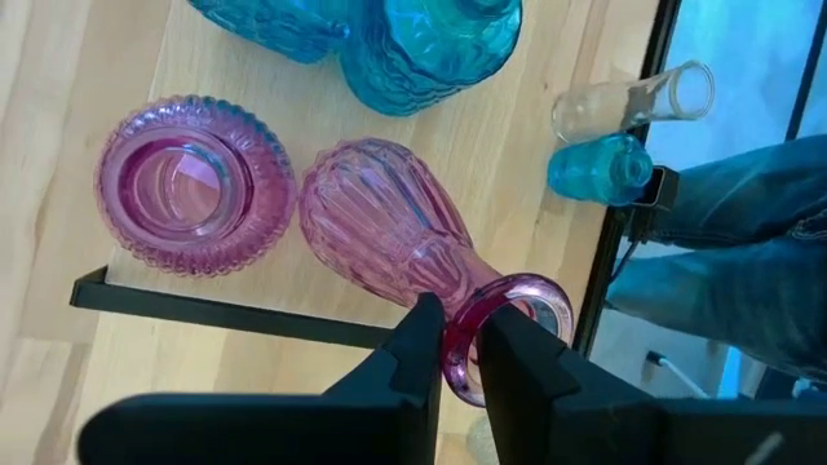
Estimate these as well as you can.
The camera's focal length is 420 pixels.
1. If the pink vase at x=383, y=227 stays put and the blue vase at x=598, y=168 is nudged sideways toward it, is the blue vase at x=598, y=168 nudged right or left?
left
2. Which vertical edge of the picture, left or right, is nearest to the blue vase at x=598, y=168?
right
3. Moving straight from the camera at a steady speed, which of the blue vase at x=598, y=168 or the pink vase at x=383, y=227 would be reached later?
the blue vase
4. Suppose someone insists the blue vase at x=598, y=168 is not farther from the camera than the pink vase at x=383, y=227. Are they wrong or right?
wrong
